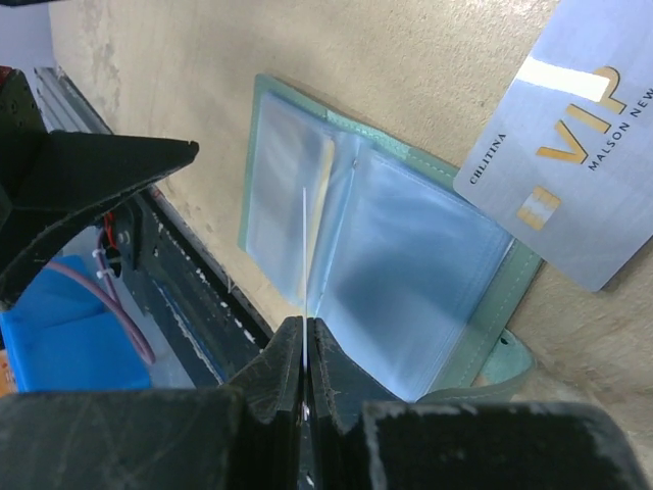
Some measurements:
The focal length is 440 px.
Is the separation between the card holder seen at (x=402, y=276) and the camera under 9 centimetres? no
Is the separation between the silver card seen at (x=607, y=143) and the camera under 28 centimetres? yes
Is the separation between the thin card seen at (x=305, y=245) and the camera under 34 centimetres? yes
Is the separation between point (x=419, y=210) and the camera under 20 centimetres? yes
